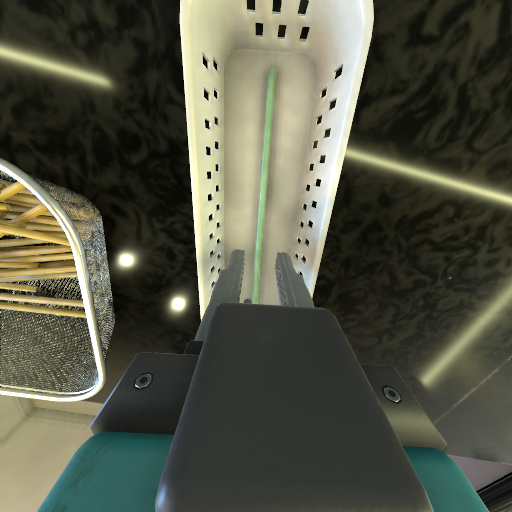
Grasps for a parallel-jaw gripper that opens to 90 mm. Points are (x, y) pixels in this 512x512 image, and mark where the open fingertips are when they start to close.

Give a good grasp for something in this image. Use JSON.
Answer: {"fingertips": [[245, 210], [276, 212]]}

